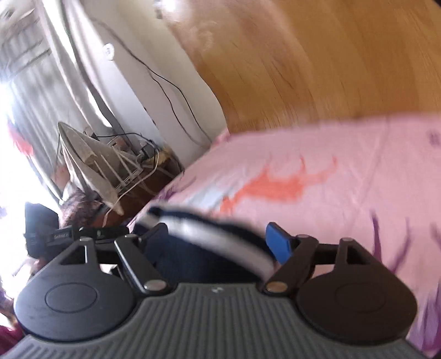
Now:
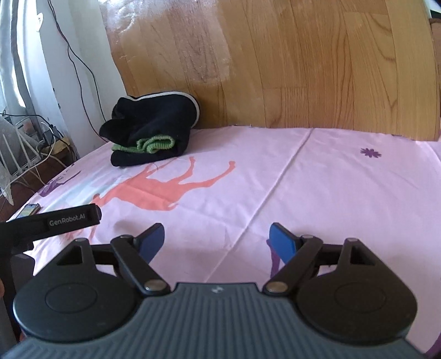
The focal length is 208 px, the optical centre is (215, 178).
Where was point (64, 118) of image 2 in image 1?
[161, 132]
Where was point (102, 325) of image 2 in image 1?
on the gripper
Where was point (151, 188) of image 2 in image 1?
[276, 185]
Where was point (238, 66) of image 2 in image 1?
[320, 72]
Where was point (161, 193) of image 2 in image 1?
[286, 189]
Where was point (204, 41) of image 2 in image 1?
[285, 52]
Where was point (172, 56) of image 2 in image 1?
[258, 68]
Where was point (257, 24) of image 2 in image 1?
[327, 34]
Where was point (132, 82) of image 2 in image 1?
[224, 93]
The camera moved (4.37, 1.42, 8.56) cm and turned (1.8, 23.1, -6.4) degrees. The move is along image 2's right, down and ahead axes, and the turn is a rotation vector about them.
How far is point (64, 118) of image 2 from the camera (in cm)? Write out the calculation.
Same point in image 1: (161, 132)
Lens distortion: too large to triangulate
Depth by eye ≈ 55.7 cm
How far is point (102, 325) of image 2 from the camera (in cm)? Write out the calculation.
Same point in image 1: it moves with the camera, so can't triangulate
Depth by eye ≈ 3.6 cm
